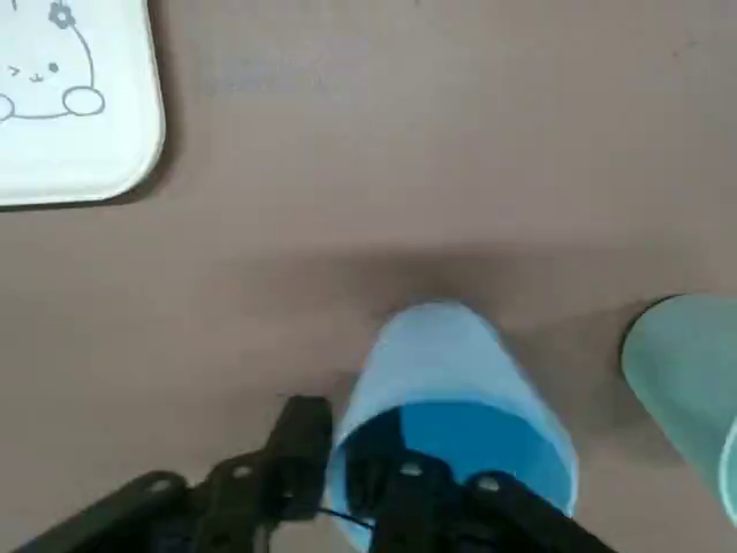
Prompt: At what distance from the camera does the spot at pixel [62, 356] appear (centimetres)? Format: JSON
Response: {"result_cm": 21.9}

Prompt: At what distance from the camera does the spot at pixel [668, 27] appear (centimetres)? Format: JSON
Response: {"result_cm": 17.7}

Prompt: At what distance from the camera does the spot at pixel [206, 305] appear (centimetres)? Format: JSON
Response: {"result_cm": 21.1}

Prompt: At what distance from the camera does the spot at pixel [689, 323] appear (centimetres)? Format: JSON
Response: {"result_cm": 17.4}

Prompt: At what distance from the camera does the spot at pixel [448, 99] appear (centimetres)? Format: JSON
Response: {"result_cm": 18.6}

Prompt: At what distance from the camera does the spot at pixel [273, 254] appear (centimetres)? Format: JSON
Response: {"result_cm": 20.4}

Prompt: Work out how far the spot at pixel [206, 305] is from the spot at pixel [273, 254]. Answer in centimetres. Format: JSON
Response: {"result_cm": 4.2}

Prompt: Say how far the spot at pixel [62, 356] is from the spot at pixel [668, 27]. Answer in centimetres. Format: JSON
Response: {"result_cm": 30.8}

